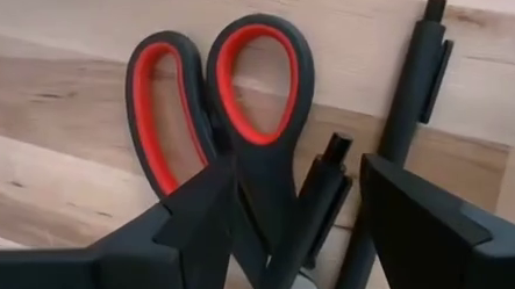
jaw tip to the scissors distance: 1.5 inches
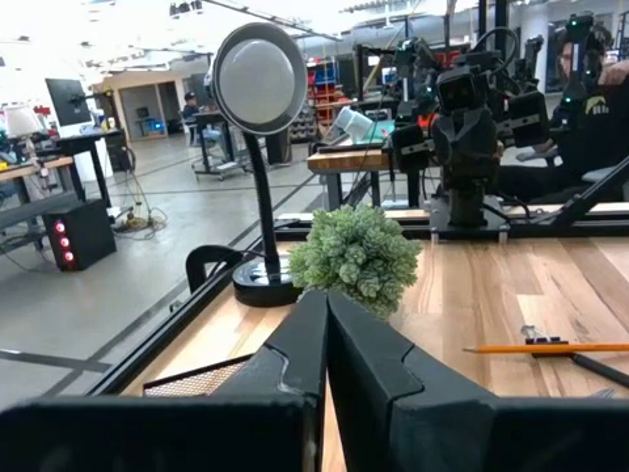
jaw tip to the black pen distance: 15.3 inches
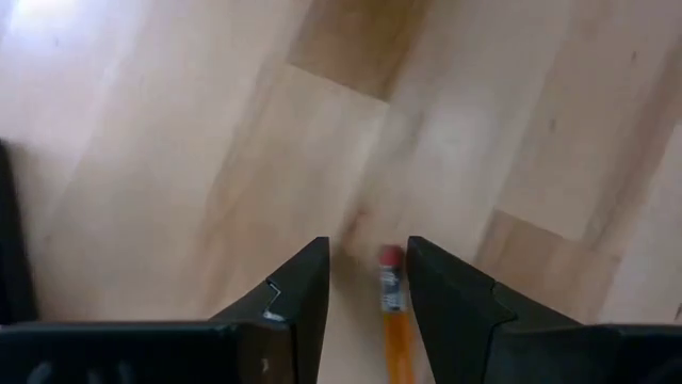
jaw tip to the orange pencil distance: 0.6 inches
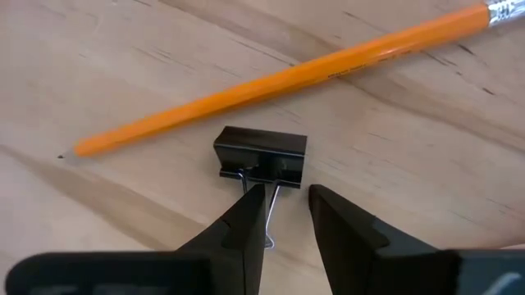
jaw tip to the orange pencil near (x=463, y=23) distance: 3.1 inches
